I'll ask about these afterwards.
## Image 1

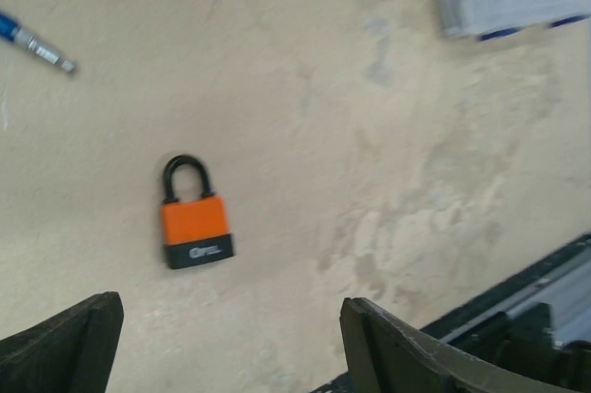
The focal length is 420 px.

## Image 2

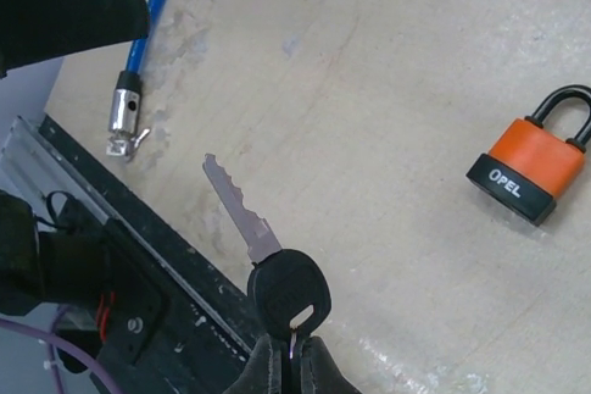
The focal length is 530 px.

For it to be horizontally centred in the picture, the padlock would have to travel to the left.
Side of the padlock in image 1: left.
